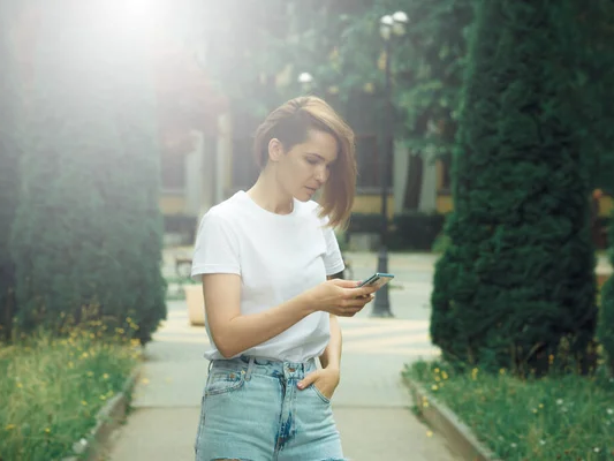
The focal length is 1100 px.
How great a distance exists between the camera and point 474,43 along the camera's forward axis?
984cm

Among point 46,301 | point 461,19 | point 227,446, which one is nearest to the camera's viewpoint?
point 227,446

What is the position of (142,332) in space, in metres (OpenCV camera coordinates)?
(-1.70, 1.05, 11.33)

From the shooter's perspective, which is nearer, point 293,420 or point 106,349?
point 293,420

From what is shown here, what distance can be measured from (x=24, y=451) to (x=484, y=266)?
15.5 feet

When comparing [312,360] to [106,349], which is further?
[106,349]

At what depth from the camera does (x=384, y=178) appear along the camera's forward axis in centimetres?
2060

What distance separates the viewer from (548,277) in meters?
9.41

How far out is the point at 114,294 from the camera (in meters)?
11.0

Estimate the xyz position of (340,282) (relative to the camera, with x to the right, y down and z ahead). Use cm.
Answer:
(9, 15, 304)

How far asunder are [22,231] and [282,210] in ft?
27.1

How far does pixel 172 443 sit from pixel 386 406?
225 centimetres

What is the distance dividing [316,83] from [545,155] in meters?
25.4

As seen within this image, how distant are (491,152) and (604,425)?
3.20 meters

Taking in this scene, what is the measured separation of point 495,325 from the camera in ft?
31.0

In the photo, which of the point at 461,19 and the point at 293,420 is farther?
the point at 461,19

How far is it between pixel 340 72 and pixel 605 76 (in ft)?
85.1

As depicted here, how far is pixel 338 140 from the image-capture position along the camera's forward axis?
127 inches

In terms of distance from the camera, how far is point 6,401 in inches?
284

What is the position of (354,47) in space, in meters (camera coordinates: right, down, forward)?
(1.31, -5.08, 30.53)

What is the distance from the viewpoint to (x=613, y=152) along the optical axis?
9.26 meters

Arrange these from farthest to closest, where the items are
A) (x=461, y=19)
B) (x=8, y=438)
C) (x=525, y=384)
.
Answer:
(x=461, y=19) → (x=525, y=384) → (x=8, y=438)

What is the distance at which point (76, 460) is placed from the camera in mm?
6306
